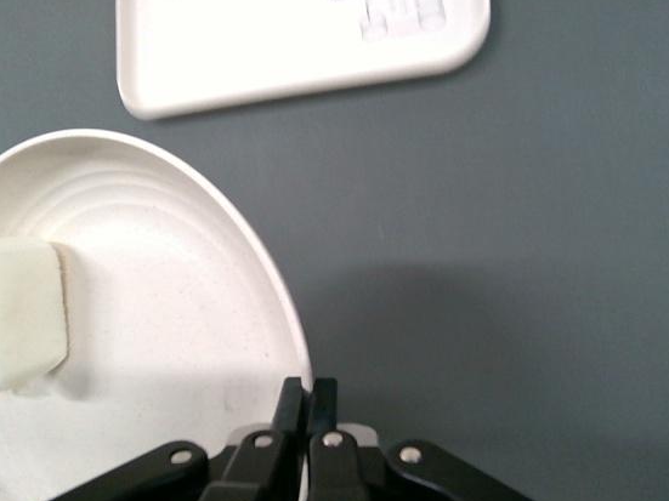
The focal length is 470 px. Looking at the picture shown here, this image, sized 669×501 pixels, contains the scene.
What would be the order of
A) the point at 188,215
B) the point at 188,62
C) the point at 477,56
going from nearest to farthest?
the point at 188,215
the point at 477,56
the point at 188,62

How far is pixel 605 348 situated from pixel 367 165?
7.54 inches

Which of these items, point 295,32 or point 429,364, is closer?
point 429,364

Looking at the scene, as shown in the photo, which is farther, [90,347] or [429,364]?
[429,364]

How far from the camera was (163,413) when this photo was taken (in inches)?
7.86

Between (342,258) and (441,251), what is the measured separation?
70 millimetres

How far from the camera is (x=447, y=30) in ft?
1.019

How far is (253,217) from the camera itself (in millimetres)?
363

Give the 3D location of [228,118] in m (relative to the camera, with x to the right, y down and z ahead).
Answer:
(-0.084, -0.105, 0.372)

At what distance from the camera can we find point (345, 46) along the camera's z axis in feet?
1.097

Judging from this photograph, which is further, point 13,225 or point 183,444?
point 13,225

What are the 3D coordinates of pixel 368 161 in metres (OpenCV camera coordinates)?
(0.024, -0.063, 0.333)

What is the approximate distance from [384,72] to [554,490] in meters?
0.294

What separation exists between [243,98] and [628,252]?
285 mm

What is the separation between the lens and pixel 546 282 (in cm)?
29.5

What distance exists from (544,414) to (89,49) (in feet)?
1.551

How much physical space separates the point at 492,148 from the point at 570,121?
0.048m

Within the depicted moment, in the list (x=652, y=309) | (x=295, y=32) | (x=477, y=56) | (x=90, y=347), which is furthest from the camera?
(x=295, y=32)

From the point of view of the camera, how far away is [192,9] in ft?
1.239

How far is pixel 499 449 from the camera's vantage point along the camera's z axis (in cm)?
30.4

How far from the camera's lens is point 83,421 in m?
0.211

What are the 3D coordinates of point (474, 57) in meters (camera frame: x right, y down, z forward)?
(0.092, -0.128, 0.309)

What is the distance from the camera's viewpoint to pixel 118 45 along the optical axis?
15.66 inches
